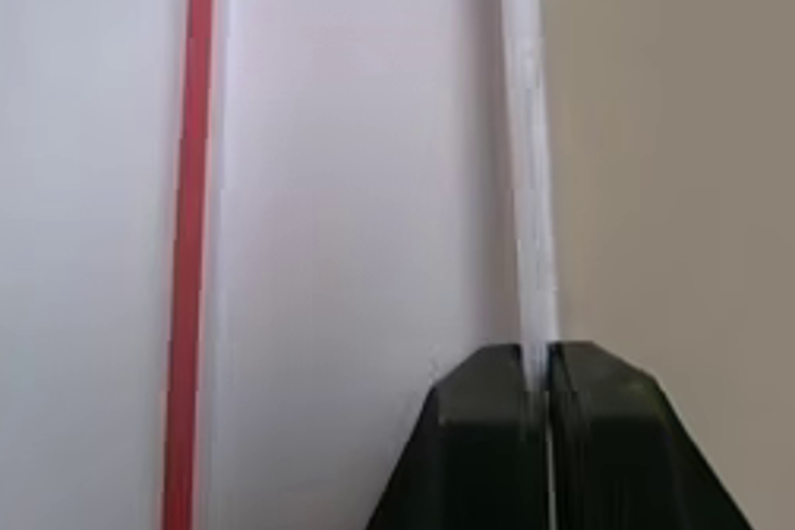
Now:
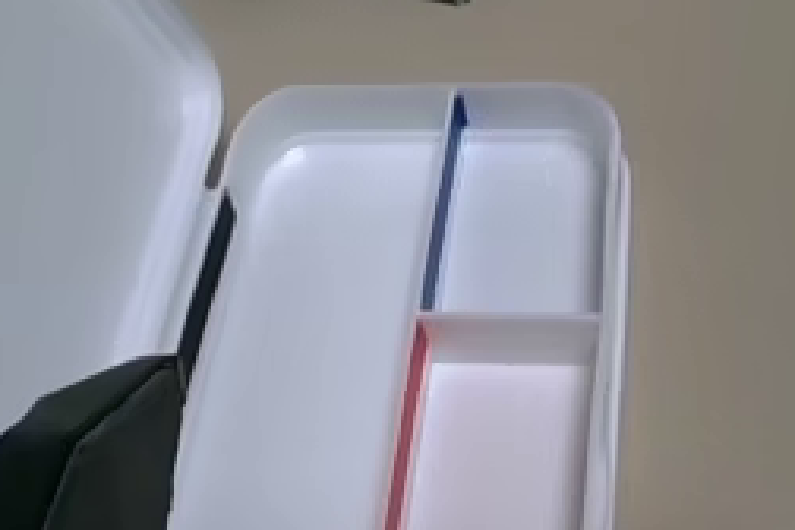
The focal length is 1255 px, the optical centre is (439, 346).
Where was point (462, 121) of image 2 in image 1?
out of view
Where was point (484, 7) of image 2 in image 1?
out of view
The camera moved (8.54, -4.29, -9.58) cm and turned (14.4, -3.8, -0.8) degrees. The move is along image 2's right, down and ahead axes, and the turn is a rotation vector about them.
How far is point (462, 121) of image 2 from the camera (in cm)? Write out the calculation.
In image 1: out of view, so can't triangulate
Depth by eye ≈ 27.7 cm
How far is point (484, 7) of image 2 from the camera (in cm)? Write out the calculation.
In image 1: out of view, so can't triangulate
Depth by eye ≈ 30.8 cm
